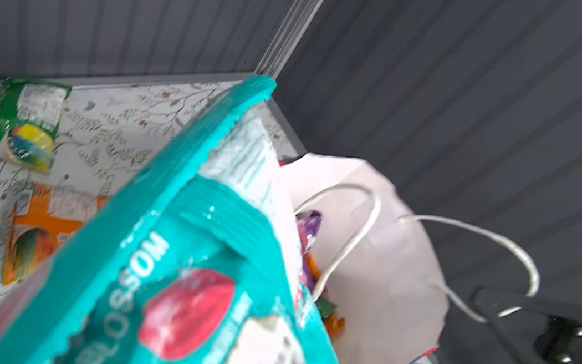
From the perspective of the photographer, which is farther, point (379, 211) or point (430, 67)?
point (430, 67)

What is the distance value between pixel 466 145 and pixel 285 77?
0.416m

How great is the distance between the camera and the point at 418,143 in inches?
28.27

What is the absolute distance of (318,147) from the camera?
2.860ft

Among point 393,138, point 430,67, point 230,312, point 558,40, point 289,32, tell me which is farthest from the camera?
point 289,32

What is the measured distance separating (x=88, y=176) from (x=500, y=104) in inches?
24.50

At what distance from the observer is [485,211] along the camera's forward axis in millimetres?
666

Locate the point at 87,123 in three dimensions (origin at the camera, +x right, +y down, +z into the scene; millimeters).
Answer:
(-329, -89, 556)

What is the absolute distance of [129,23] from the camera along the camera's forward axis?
60.0 cm

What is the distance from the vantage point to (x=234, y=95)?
0.099 metres

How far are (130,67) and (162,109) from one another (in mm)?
107

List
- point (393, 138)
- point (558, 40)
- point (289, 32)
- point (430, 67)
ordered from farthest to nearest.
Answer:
point (289, 32) > point (393, 138) > point (430, 67) > point (558, 40)

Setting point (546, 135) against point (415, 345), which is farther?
point (546, 135)

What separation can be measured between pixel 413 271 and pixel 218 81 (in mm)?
565

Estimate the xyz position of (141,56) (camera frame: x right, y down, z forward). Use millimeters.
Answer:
(-284, -221, 667)

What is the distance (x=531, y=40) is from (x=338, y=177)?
379mm

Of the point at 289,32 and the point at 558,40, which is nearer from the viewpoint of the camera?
the point at 558,40

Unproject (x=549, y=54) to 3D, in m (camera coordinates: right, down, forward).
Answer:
(0.338, -0.161, 0.581)

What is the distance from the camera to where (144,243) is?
0.062m

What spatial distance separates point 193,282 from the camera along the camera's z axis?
64mm

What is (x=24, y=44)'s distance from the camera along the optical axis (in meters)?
0.511

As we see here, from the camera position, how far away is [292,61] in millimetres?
880

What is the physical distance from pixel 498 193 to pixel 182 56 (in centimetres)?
59.8
